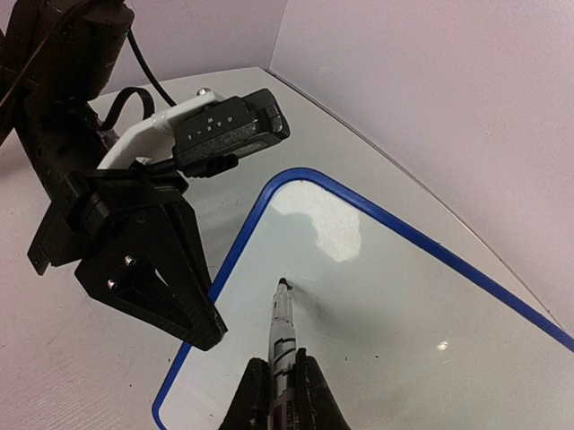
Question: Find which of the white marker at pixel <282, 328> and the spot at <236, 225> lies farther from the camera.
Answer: The spot at <236, 225>.

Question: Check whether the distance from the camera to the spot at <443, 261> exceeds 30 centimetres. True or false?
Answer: False.

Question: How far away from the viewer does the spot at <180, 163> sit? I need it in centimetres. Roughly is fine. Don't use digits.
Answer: Thirteen centimetres.

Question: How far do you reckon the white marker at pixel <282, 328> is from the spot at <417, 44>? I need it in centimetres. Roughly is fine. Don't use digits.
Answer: Fifty-four centimetres.

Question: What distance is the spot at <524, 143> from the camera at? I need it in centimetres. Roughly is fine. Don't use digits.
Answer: Thirty-eight centimetres.

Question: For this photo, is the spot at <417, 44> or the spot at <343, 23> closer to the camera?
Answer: The spot at <417, 44>.

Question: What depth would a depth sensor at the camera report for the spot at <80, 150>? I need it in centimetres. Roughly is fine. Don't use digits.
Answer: Fifteen centimetres.

